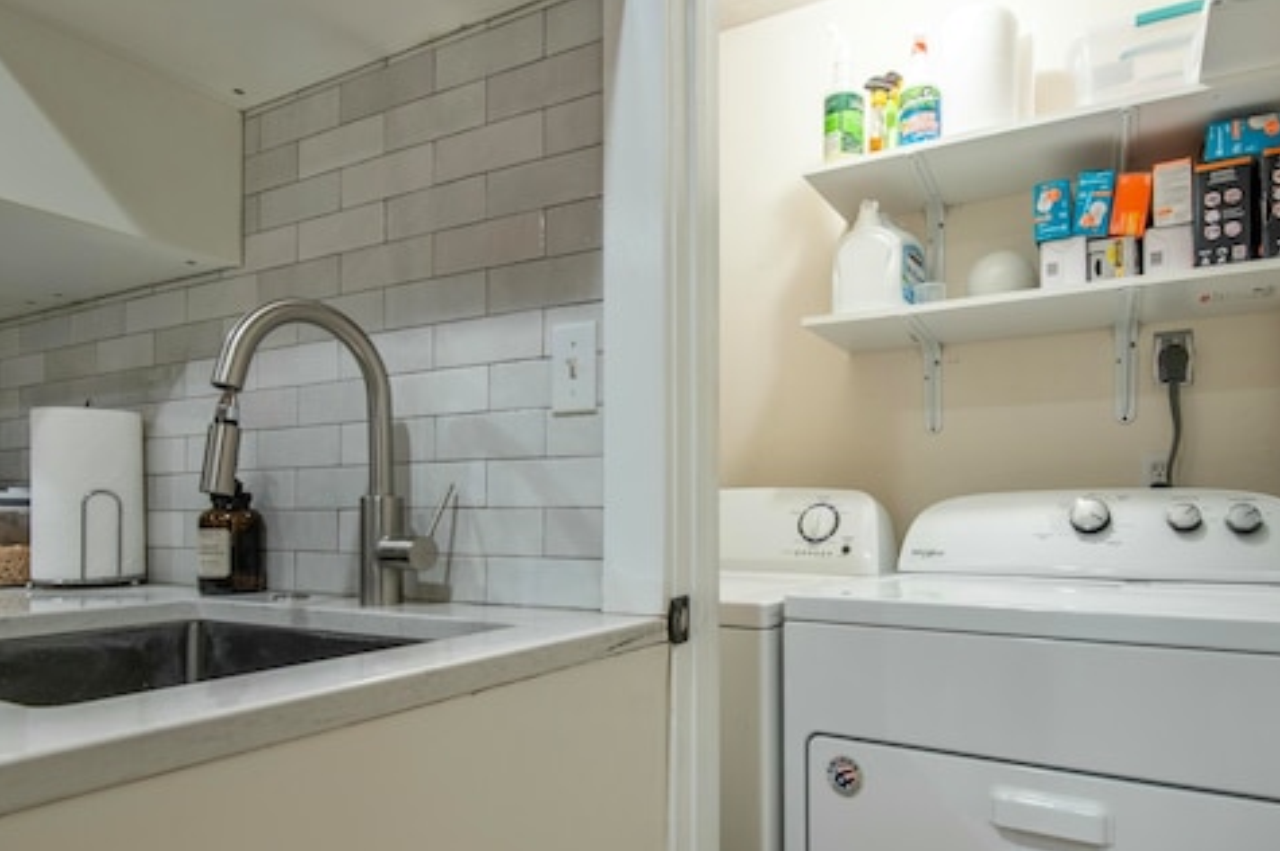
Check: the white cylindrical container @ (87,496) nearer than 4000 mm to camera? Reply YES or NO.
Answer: YES
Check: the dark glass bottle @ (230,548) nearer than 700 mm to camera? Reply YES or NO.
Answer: NO
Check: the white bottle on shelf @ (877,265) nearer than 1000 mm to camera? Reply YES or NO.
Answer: NO
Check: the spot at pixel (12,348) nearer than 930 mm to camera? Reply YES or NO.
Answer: NO
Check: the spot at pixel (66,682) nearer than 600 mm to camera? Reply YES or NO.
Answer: NO
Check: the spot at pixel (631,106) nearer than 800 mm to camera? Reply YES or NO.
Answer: NO
